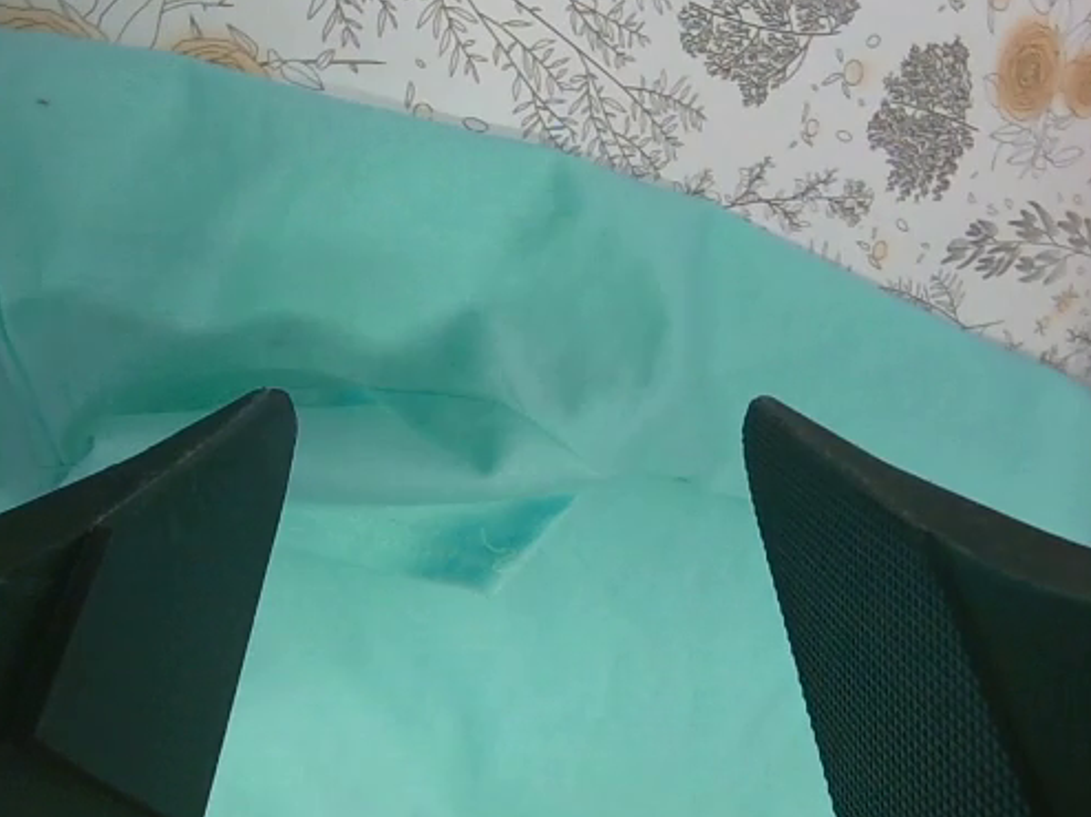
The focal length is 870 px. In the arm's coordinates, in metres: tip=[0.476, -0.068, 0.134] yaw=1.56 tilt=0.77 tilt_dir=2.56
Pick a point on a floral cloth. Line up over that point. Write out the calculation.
Floral cloth: at (902, 12)
Where the gripper would land: (337, 287)
Offset right in the picture ≈ 0.212 m
Offset up in the picture ≈ 0.080 m
Picture right, in the arm's axes = (cos(yaw), sin(yaw)) = (cos(1.56), sin(1.56)) = (0.011, 1.000)
Picture up, in the arm's axes = (-sin(yaw), cos(yaw)) = (-1.000, 0.011)
Move = offset right * picture right + offset up * picture up = 0.212 * (0.011, 1.000) + 0.080 * (-1.000, 0.011) = (-0.078, 0.213) m
New position = tip + move = (0.476, -0.068) + (-0.078, 0.213) = (0.398, 0.145) m
Length of the move = sqrt((-0.078)^2 + 0.213^2) = 0.227 m
Lined up before moving (within 0.02 m)? 0.227 >= 0.02, so no
